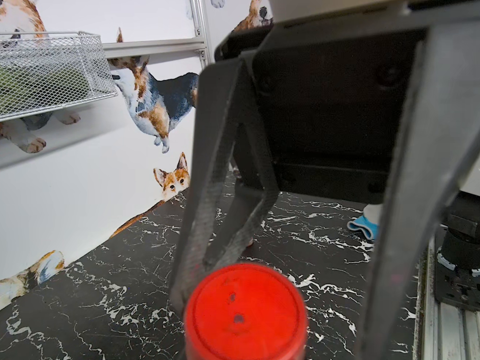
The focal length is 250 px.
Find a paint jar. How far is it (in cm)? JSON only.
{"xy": [245, 321], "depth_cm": 6.1}
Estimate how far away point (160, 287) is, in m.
0.493
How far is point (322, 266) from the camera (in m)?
0.487
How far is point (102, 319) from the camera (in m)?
0.444
